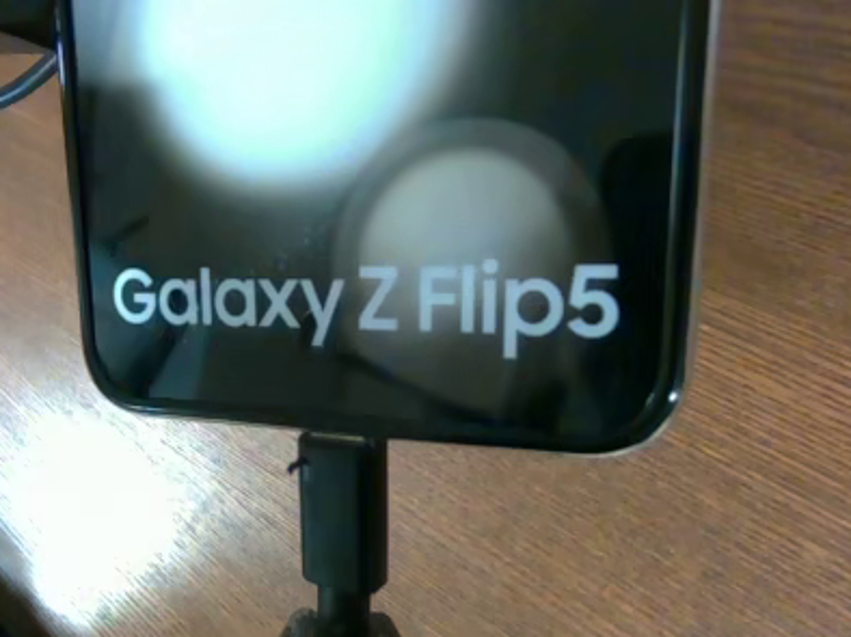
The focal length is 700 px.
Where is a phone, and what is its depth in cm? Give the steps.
Position in the image: (387, 184)
Edges: (76, 226), (696, 226)
Span in pixels = 696 − 76 = 620 px
Real span ≈ 6.5 cm
Depth = focal length × real span ÷ span in pixels = 700 × 6.5 ÷ 620 = 7.3 cm
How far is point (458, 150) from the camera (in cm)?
6.6
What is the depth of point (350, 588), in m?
0.09
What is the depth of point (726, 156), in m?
0.23
